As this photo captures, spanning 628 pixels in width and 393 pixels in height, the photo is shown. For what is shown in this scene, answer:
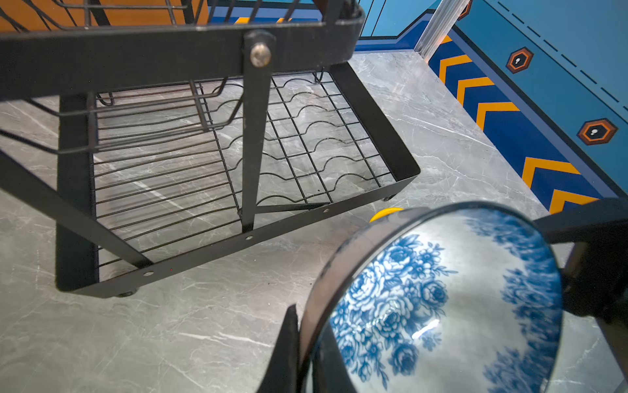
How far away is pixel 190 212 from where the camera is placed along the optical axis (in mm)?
294

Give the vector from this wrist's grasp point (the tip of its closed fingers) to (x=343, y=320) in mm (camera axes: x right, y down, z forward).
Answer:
(21, 13, 24)

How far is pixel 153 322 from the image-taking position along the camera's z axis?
0.772 ft

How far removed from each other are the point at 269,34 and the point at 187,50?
0.03m

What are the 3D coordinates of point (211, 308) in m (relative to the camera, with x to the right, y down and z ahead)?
(-0.108, 0.125, 0.252)

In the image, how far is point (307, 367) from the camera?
2.47 inches

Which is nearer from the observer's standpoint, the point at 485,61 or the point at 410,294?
the point at 410,294

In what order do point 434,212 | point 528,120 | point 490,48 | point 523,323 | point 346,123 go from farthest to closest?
point 490,48 → point 528,120 → point 346,123 → point 523,323 → point 434,212

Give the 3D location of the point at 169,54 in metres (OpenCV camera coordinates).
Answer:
(-0.044, -0.042, 0.072)

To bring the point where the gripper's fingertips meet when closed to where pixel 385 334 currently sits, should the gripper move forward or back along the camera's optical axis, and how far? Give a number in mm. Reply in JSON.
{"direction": "forward", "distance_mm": 33}

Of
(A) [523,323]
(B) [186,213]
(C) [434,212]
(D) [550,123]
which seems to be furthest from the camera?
(D) [550,123]

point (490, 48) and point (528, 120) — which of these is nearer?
point (528, 120)

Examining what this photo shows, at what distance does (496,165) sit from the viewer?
1.550 ft

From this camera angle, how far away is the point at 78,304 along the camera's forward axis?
22.9 centimetres

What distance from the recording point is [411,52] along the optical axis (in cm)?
61.5

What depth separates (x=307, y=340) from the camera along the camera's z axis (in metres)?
0.07

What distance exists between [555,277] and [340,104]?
0.40 meters

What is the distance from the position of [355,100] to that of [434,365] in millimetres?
374

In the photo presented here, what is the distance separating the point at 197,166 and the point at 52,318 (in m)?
0.21

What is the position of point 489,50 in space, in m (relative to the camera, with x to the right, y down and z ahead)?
(0.442, -0.318, 0.529)

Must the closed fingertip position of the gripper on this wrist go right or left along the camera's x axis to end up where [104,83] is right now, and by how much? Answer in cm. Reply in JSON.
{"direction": "left", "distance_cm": 6.3}

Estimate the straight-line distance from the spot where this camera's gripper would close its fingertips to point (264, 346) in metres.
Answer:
0.19

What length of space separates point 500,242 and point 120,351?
0.32 metres

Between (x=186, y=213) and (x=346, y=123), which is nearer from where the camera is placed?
(x=186, y=213)

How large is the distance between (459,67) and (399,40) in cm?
17.8

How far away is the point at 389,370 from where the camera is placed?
0.12 m

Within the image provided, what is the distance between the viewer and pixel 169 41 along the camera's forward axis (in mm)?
69
